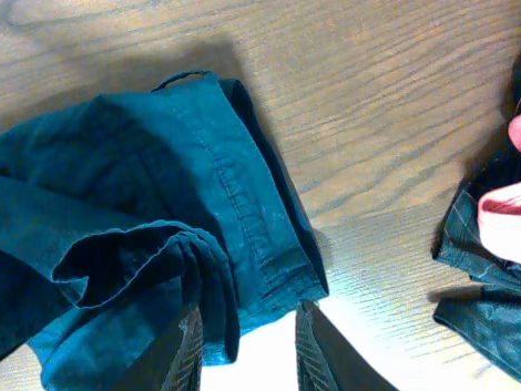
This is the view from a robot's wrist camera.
Moving straight along its axis, the tool tip reaches the level of the garment at <118, 216> after 15.9 centimetres.
In the photo, the garment at <118, 216> is found to the left of the gripper.
